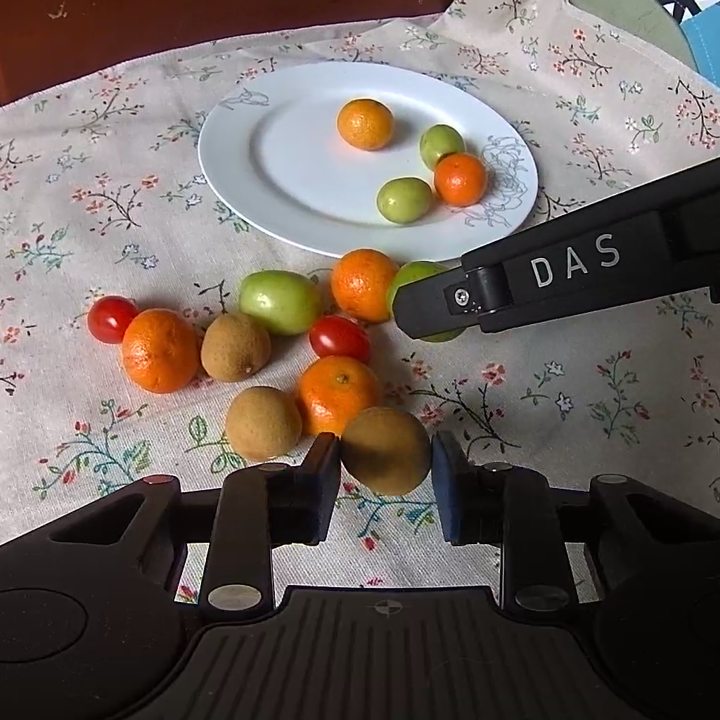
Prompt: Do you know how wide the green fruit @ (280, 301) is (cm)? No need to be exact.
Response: 3 centimetres

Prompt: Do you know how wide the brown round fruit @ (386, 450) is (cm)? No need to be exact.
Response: 3 centimetres

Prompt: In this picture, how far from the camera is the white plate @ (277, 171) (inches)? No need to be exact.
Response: 11 inches

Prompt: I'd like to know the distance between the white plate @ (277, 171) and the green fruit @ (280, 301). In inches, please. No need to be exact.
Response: 4 inches

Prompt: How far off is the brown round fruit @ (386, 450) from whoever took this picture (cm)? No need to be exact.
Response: 14 centimetres

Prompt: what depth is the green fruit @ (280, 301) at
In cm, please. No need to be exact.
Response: 21 centimetres

